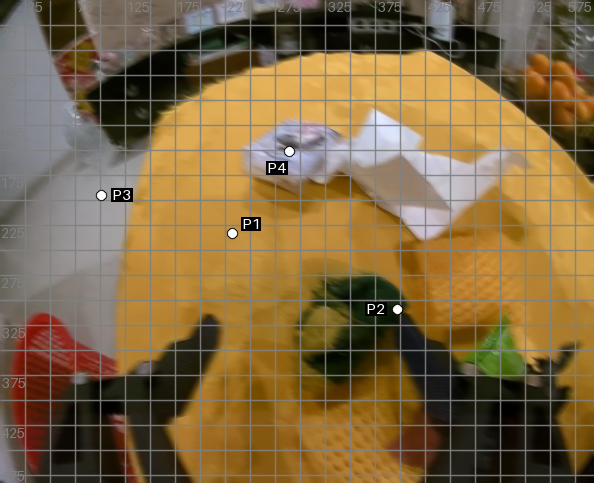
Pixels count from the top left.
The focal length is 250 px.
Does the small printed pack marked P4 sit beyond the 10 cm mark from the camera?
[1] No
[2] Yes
[2] Yes
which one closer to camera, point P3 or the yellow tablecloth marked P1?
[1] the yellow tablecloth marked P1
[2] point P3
[1] the yellow tablecloth marked P1
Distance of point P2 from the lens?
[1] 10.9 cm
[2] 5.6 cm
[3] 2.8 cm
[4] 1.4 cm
[1] 10.9 cm
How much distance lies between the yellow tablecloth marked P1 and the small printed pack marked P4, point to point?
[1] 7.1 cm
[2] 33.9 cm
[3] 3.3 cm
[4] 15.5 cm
[1] 7.1 cm
